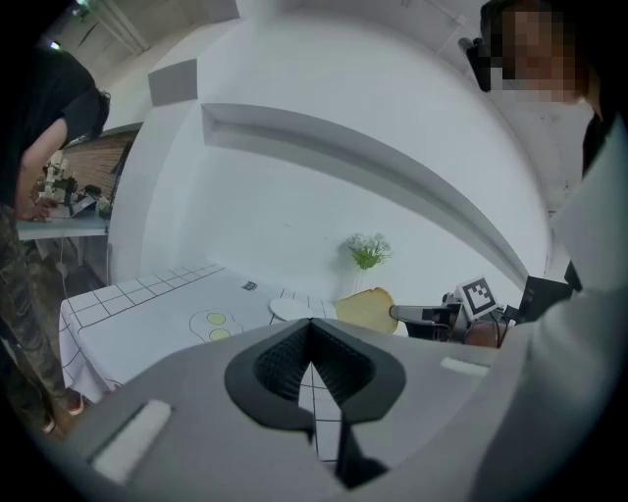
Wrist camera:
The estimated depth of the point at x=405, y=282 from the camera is 28.3 inches.
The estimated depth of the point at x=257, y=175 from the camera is 25.0 inches.
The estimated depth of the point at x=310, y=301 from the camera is 24.6 inches.
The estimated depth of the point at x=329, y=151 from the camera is 25.3 inches.
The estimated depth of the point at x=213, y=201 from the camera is 24.8 inches.
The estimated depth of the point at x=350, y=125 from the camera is 19.3 inches.
